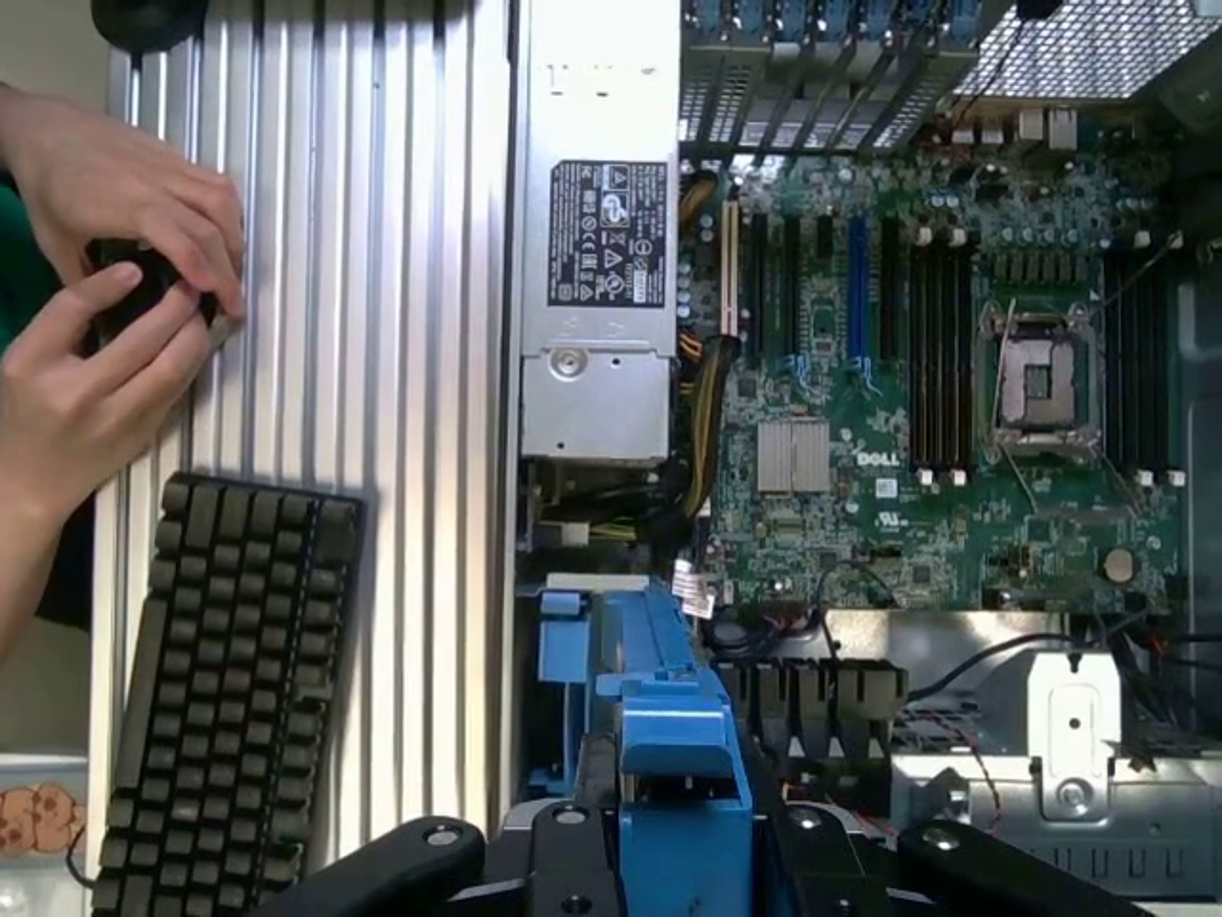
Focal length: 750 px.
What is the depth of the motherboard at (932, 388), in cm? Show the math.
Real span ≈ 28.5 cm
Edge pixels: (932, 149), (932, 608)
Apparent span = 608 − 149 = 459 px
Distance from the camera = focal length × real span ÷ apparent span = 750 × 28.5 ÷ 459 = 46.6 cm
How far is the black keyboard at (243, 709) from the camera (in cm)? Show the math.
Real span ≈ 11.9 cm
Edge pixels: (130, 690), (326, 724)
Apparent span = √((326 − 130)² + (724 − 690)²) = 199 px
Distance from the camera = focal length × real span ÷ apparent span = 750 × 11.9 ÷ 199 = 44.8 cm
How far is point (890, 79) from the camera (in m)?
0.39
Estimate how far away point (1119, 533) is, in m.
0.46
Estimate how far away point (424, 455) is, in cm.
48.3
